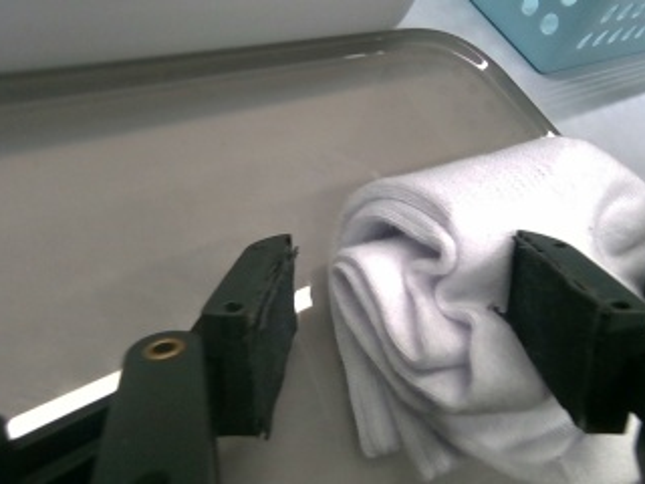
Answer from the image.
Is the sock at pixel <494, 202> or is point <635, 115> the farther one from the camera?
point <635, 115>

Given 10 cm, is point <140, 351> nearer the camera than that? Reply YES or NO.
YES

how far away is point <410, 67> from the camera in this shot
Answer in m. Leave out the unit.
0.190

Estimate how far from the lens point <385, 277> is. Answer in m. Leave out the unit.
0.090

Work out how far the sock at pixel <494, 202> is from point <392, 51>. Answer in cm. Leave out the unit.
12.6

